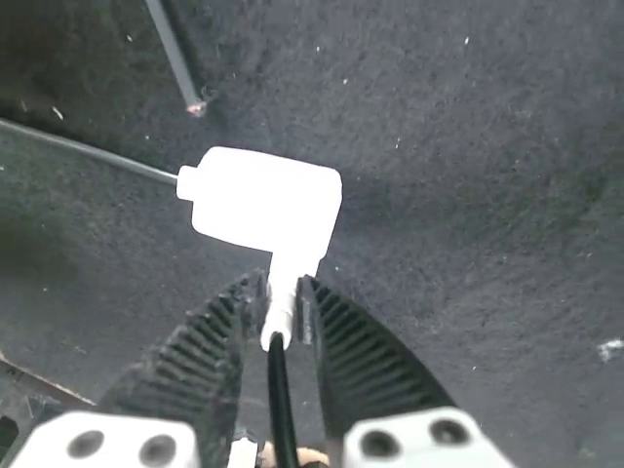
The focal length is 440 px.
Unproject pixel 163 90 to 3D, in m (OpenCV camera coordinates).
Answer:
(-0.048, -0.046, 0.148)

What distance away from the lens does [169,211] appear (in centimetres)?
17.4

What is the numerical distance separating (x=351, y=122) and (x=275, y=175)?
31 mm

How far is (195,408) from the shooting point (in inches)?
3.27

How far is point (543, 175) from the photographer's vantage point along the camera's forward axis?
157 millimetres

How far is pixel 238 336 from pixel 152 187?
0.086 metres

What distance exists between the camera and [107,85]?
14.8 cm

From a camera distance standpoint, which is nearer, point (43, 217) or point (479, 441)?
point (479, 441)

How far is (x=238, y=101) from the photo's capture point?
149mm

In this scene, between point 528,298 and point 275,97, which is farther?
point 528,298

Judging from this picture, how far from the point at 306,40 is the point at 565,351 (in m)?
0.178

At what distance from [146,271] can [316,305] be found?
102mm

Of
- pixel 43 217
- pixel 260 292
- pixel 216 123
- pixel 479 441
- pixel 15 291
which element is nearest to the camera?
pixel 479 441

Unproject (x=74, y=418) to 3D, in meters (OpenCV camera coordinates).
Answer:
(-0.041, 0.034, 0.078)

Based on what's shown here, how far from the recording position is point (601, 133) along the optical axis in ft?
0.484

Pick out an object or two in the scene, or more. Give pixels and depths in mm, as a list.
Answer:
- white plug [268, 206]: 148 mm

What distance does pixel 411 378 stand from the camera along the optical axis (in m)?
0.091

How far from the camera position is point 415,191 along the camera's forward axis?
16.3cm
